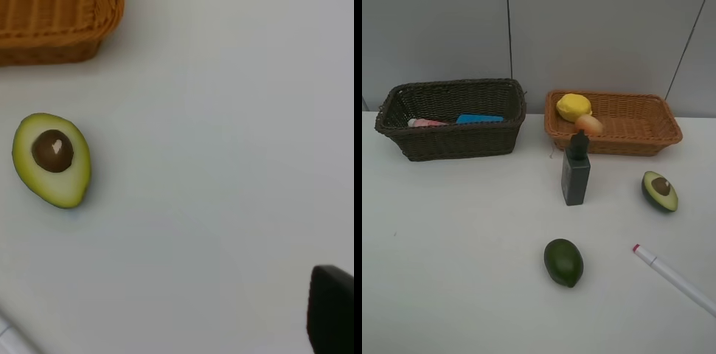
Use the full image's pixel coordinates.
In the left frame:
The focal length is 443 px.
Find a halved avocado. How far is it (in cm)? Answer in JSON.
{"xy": [51, 159], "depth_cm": 37.3}
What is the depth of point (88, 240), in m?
0.39
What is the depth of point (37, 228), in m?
0.39
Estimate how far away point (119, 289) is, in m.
0.36
